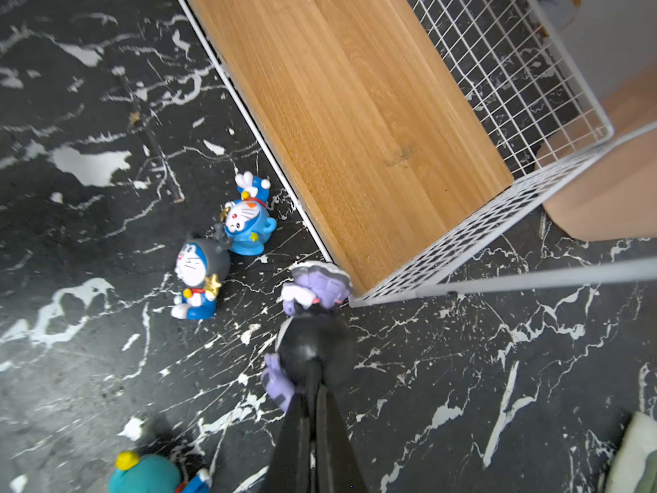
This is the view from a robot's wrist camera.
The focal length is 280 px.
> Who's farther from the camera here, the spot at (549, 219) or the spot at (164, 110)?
spot at (549, 219)
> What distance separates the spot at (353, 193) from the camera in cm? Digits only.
20.6
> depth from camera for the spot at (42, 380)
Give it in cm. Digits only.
13.8
